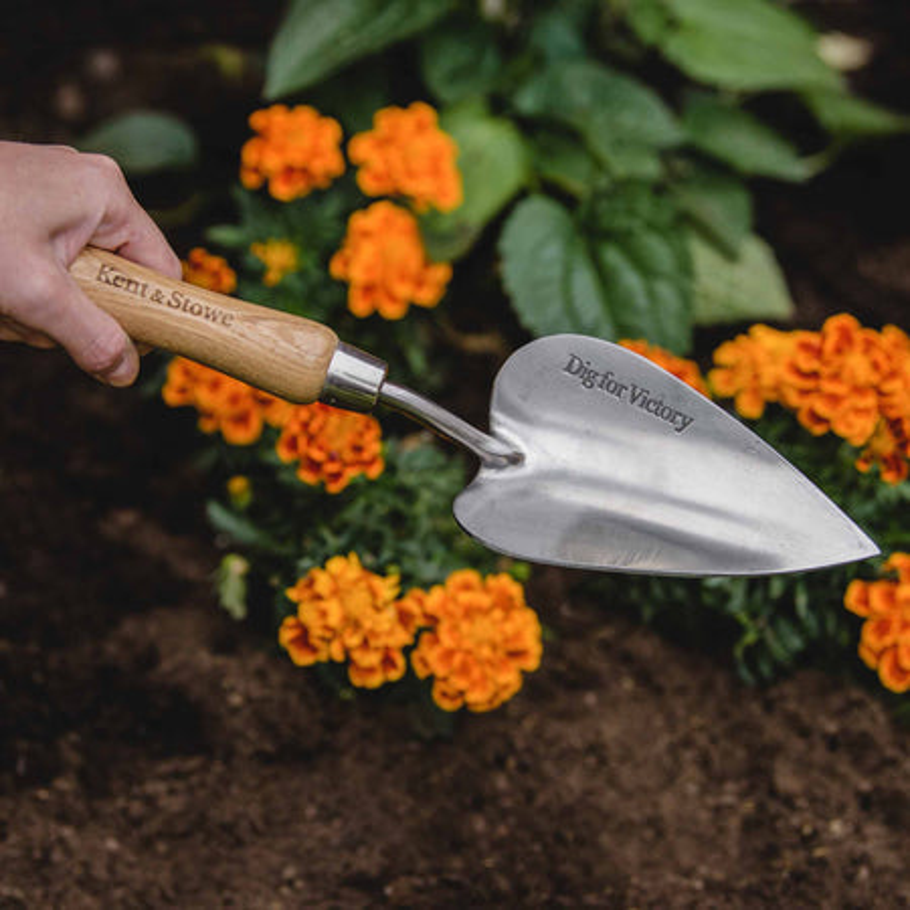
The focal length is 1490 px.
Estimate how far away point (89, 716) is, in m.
0.601
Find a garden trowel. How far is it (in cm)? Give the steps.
Location: (544, 437)
Opposite edges: (77, 280), (872, 553)
Size in pixels = sqrt((872 - 77)^2 + (553 - 280)^2) = 841 px
Real size ≈ 30.1 cm
Distance = focal length * real size / size in pixels = 1490 * 30.1 / 841 = 53.3 cm
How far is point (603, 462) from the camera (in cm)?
54.2
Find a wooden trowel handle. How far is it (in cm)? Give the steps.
Location: (211, 326)
Opposite edges: (71, 269), (324, 373)
Size in pixels = sqrt((324 - 71)^2 + (373 - 269)^2) = 274 px
Real size ≈ 9.2 cm
Distance = focal length * real size / size in pixels = 1490 * 9.2 / 274 = 50.0 cm
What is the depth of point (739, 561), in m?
0.521
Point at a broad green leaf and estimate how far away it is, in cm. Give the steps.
Location: (601, 112)
Opposite edges: (528, 79), (674, 144)
Size in pixels = sqrt((674 - 528)^2 + (144 - 79)^2) = 160 px
Real size ≈ 8.1 cm
Distance = focal length * real size / size in pixels = 1490 * 8.1 / 160 = 75.4 cm
